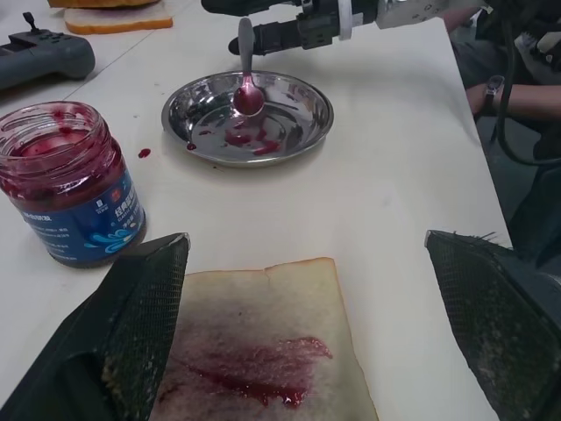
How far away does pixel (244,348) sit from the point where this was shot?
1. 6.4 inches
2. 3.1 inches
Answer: 1.
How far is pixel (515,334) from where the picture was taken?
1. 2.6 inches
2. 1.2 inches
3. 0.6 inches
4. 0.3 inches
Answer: 1.
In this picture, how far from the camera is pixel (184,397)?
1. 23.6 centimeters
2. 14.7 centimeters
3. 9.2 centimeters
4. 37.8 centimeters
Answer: 2.
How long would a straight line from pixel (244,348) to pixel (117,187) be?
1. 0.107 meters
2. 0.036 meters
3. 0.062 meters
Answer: 1.
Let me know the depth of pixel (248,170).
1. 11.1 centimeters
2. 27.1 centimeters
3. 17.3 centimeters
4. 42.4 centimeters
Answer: 2.
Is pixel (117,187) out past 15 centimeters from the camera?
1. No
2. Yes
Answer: 2.
